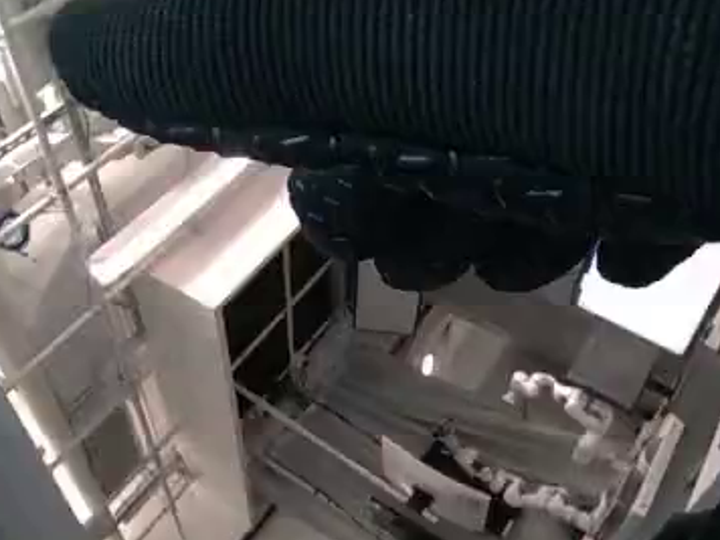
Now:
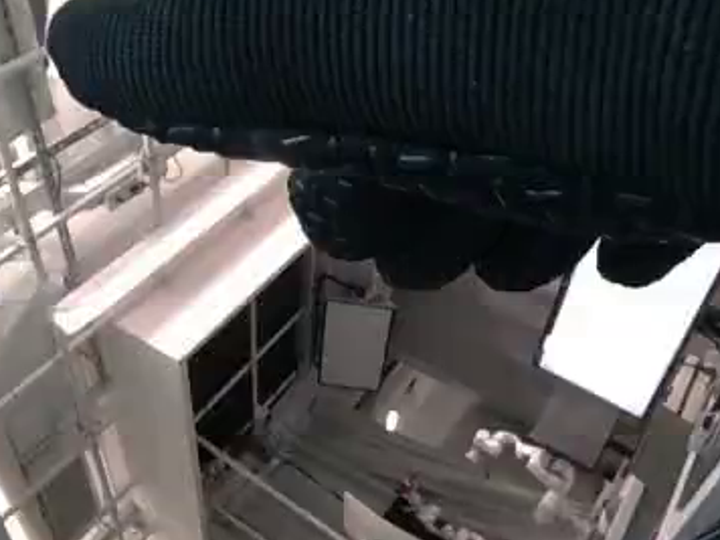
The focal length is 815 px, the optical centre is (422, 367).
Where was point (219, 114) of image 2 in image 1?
on the gripper
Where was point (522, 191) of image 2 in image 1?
on the gripper
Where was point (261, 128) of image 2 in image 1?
on the gripper
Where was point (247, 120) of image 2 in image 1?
on the gripper
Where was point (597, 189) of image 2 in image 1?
on the gripper
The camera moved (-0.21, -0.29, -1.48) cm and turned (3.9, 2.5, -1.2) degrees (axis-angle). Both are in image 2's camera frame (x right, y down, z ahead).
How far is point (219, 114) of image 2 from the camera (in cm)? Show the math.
In image 1: it moves with the camera, so can't triangulate
Depth ≈ 8.5 cm
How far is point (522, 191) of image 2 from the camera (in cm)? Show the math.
In image 1: it moves with the camera, so can't triangulate
Depth ≈ 8.0 cm
